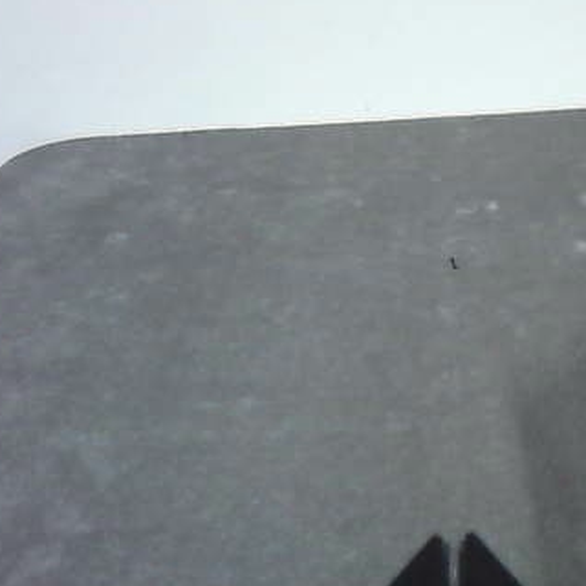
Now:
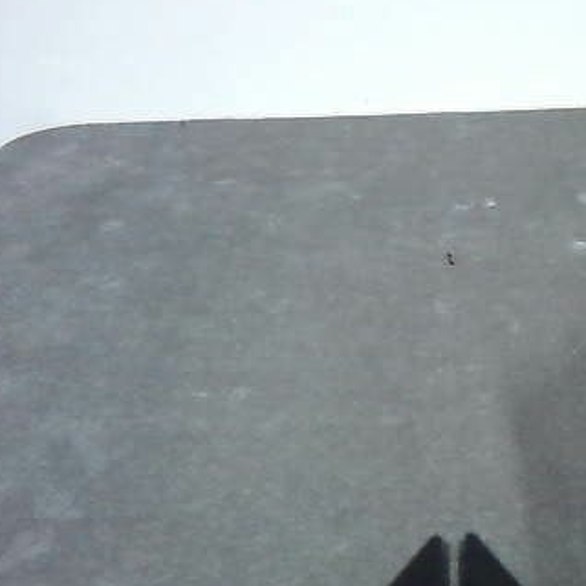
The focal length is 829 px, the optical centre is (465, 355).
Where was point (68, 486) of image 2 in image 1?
[77, 499]
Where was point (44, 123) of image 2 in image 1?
[47, 138]
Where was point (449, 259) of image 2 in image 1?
[452, 263]
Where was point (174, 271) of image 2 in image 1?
[179, 283]
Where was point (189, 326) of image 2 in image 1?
[195, 337]
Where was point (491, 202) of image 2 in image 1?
[494, 205]
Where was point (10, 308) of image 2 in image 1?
[16, 323]
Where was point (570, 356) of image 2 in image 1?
[575, 358]
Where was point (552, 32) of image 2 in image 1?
[550, 33]
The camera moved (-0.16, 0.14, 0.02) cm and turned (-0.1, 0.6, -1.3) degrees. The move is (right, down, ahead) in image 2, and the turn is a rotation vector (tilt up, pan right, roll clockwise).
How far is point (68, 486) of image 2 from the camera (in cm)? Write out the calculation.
Same point in image 1: (77, 499)
Lens distortion: small
Corrected for the turn = (77, 499) rotated by (0.1, -0.6, 1.3) degrees = (63, 489)
Disparity in x = 63 − 68 = -5 px, too small to triangulate
Depth by eye ≈ 32.5 cm
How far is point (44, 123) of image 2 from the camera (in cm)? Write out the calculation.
Same point in image 1: (47, 138)
Lens distortion: small
Corrected for the turn = (47, 138) rotated by (0.1, -0.6, 1.3) degrees = (41, 126)
Disparity in x = 41 − 44 = -3 px, too small to triangulate
Depth by eye ≈ 71.6 cm
